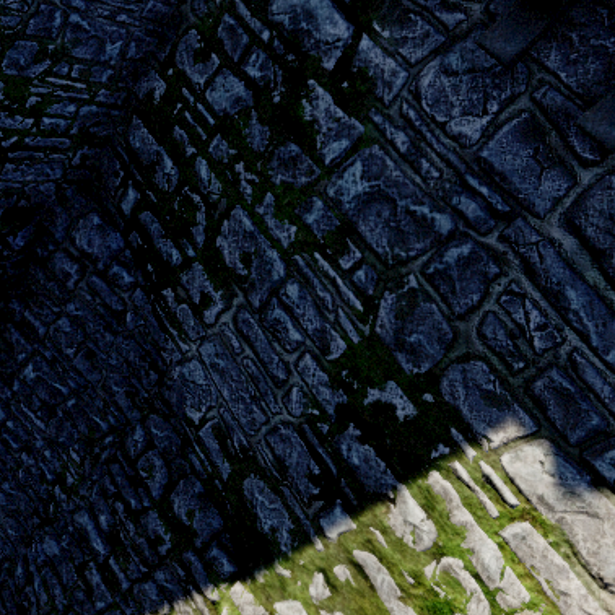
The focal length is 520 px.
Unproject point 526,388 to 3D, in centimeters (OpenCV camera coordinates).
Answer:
(178, 63, 470)

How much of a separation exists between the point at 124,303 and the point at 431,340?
14.9 feet

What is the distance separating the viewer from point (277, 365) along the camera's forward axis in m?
6.20

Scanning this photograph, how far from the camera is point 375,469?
18.7 ft

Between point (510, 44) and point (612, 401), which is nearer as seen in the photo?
point (510, 44)

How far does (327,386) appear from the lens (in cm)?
585

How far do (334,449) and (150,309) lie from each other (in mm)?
3287

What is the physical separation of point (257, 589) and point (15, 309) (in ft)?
18.3

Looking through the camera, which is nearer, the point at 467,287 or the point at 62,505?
the point at 467,287

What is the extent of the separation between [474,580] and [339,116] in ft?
14.9

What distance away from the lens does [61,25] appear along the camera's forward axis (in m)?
5.37

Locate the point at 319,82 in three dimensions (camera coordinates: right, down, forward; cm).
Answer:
(12, -234, 521)

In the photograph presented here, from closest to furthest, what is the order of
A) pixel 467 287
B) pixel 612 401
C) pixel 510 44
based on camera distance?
pixel 510 44, pixel 612 401, pixel 467 287

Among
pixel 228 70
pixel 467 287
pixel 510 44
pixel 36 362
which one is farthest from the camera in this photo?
pixel 36 362

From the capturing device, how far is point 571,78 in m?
4.05

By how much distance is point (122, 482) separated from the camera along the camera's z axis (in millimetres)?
7755

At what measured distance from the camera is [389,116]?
4877mm

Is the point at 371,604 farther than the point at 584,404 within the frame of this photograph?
Yes

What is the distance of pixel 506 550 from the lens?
5073 millimetres

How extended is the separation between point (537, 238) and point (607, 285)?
1.92 feet

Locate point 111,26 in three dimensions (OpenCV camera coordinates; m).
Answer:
(-2.40, -3.44, 5.80)

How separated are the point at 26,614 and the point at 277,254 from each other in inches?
314

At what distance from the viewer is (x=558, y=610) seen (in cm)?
492
